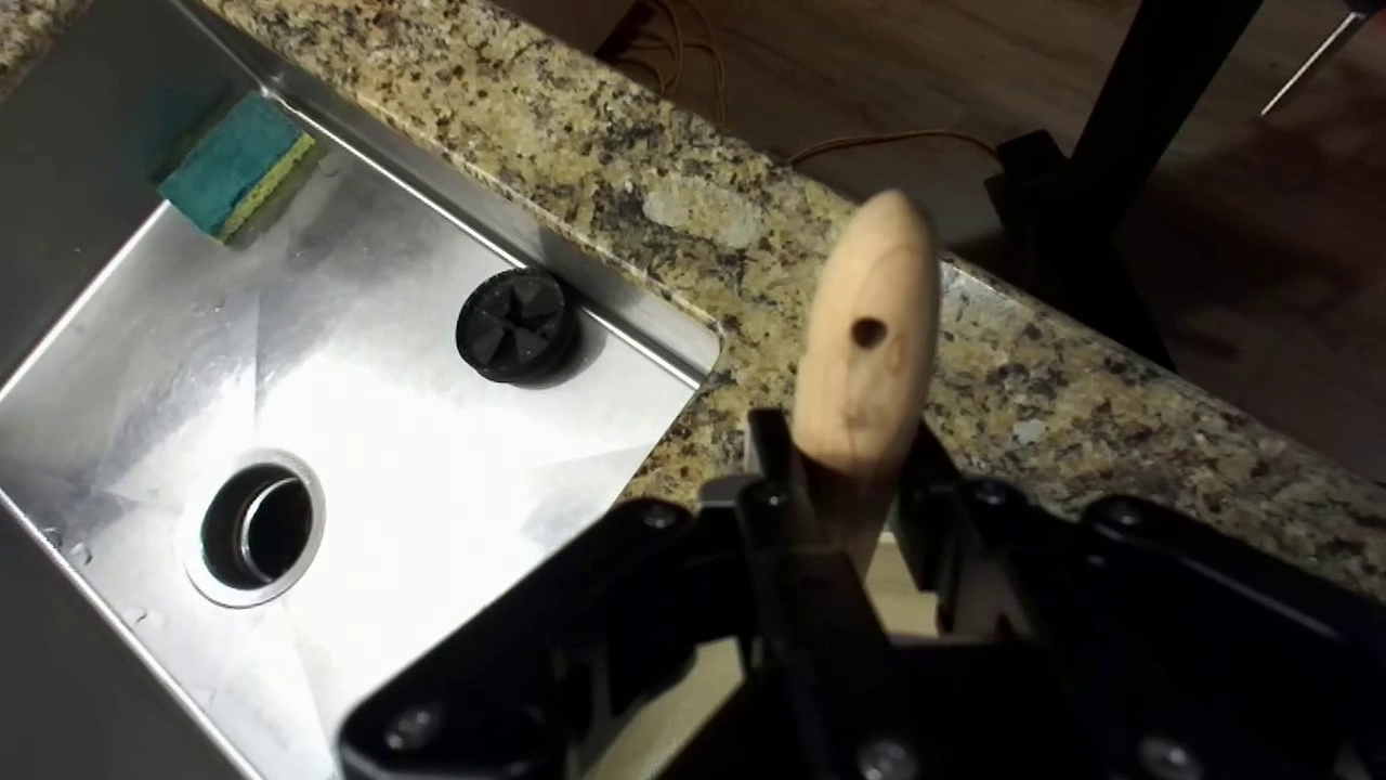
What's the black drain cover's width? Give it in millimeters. To grasp the black drain cover, the gripper must open about 87 millimeters.
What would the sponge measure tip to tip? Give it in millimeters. In real life, the sponge is about 110 millimeters long.
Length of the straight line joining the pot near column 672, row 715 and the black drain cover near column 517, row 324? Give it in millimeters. Taking depth into account, the pot and the black drain cover are 316 millimeters apart.
